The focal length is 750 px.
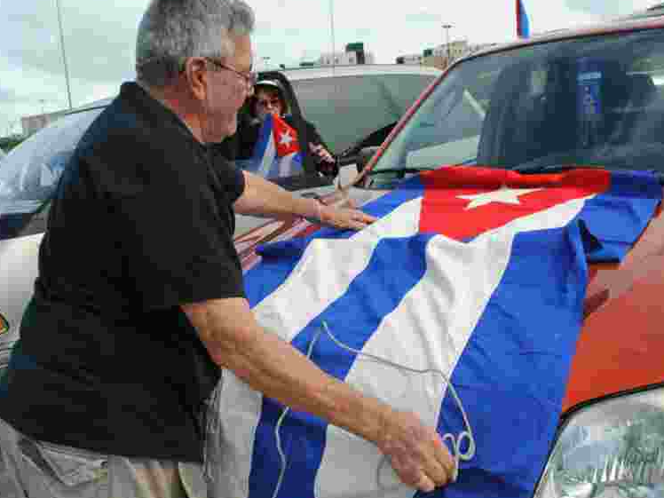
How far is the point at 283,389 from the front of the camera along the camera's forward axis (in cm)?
147

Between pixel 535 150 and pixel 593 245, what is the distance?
0.95 meters

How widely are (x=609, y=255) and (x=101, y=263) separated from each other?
1.13 metres

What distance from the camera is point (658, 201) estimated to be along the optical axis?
204cm

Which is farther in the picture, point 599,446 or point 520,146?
point 520,146

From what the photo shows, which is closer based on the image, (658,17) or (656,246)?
(656,246)

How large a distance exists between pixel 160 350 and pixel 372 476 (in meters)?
0.52

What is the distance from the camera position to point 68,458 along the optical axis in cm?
162

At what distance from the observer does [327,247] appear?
2.14 meters

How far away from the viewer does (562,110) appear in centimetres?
272

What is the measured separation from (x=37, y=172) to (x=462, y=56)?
2.57 metres

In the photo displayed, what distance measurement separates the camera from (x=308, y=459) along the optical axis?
1.49 meters

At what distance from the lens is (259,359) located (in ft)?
4.85

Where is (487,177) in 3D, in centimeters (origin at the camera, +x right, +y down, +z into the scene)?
(52, -24, 247)

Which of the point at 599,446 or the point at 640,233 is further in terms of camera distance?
the point at 640,233

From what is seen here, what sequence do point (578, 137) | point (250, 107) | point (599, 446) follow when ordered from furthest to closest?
point (250, 107) → point (578, 137) → point (599, 446)

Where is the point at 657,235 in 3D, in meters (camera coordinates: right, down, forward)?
(0.80, -0.03, 1.81)

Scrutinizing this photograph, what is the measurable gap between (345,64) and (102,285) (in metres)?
4.31

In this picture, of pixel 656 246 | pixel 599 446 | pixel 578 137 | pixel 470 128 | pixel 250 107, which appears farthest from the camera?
pixel 250 107

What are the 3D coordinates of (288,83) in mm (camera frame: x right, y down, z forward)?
(-248, -959, 4323)

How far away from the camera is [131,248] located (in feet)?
4.88

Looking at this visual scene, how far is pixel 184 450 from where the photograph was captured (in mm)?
1599

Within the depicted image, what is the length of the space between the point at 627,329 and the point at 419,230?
0.82 m
